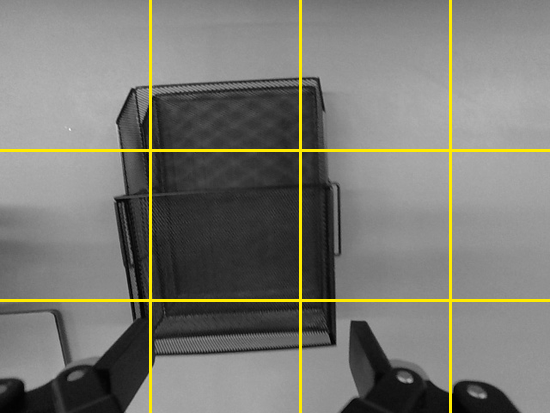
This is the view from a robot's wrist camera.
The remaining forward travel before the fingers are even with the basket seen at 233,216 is 36.3 centimeters.
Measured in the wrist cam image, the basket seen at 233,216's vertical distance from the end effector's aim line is 0.4 centimeters up.
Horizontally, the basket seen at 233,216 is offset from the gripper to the left.
